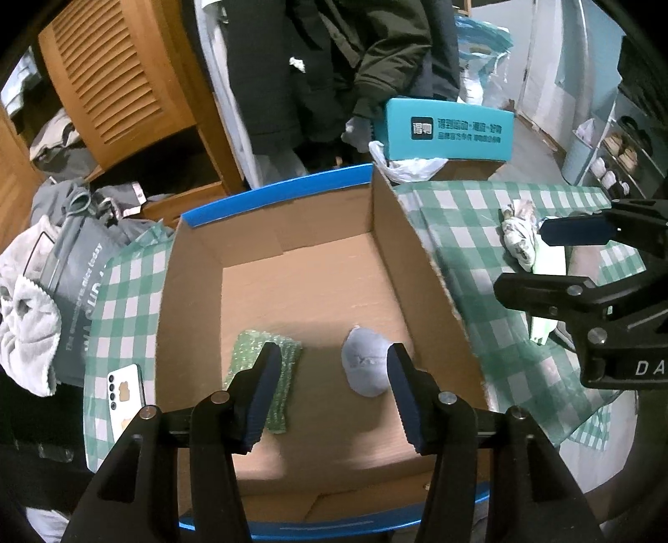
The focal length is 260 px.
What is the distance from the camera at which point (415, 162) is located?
0.481 meters

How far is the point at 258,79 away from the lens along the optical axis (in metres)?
0.372

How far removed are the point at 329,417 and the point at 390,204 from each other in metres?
0.218

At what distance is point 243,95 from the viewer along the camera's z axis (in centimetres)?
39.7

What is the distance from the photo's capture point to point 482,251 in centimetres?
30.5

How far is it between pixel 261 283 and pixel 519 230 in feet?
1.182

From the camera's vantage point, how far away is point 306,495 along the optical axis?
0.589 feet

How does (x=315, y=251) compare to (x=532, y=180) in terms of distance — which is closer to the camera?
(x=315, y=251)

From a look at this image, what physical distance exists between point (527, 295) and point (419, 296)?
128 mm

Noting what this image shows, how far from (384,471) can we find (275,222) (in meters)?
0.295

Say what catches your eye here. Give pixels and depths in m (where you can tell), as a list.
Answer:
- grey bag (79, 284)
- open cardboard box (422, 259): 0.191 m
- green sparkly cloth (288, 359): 0.258 m
- pale towel (25, 326)
- teal carton (446, 129): 0.438 m
- grey-blue balled sock (363, 368): 0.220 m

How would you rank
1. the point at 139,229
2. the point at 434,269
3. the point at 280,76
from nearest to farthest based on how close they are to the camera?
the point at 434,269, the point at 280,76, the point at 139,229

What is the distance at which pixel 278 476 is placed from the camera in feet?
0.659

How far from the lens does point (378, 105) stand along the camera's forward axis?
0.407 meters

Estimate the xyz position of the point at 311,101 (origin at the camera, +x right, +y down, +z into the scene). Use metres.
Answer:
(-0.045, -0.379, 0.443)

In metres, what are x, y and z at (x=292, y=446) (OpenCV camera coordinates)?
(-0.040, 0.167, 0.217)

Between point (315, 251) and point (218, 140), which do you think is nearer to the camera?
point (315, 251)

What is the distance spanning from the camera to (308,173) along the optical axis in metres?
0.797
